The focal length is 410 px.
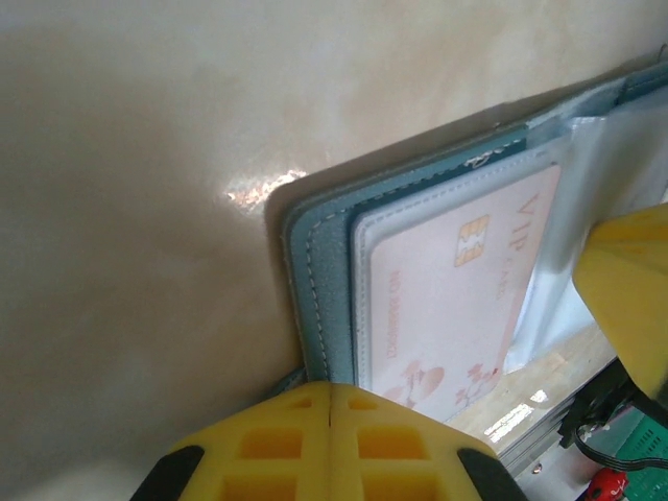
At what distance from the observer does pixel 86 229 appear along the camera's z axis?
0.052 meters

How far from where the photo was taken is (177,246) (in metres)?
0.061

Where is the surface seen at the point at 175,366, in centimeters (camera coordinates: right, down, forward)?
(-2.7, 2.0, 7.2)

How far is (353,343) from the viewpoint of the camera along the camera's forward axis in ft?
0.287

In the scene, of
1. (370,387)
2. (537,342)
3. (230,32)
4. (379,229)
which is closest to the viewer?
(230,32)

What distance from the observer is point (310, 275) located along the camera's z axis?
0.073m

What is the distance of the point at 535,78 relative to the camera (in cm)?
8.9

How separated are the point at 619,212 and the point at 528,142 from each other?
0.249 feet

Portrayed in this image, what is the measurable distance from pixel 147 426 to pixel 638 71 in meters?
0.149

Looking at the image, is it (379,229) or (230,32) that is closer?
(230,32)

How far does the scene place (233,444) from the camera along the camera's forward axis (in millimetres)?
67

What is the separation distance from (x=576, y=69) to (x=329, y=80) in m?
0.070

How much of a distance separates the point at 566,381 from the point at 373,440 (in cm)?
22.9

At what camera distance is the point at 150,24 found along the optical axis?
0.046 metres

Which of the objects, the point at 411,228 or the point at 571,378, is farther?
the point at 571,378

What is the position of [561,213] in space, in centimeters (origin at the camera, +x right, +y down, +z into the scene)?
(6.4, -1.1, 11.2)

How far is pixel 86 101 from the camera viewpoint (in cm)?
4.6

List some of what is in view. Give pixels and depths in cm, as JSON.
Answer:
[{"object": "pale pink credit card", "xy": [459, 293], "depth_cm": 9.9}]
